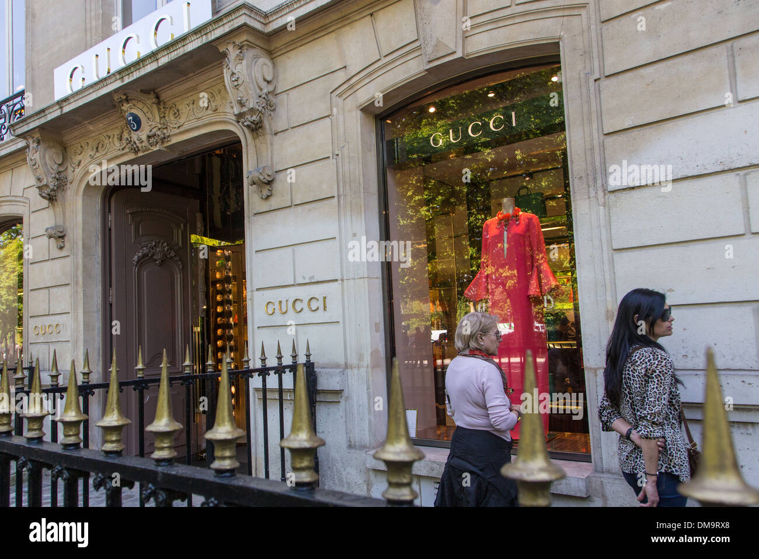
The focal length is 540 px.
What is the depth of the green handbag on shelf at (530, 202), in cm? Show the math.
Opposite edges: (514, 197), (546, 211)
True size ≈ 33.9 cm
Size in pixels = √((546 - 514)² + (211 - 197)²) = 35 px
Depth = focal length × true size / size in pixels = 540 × 33.9 / 35 = 523.0 cm
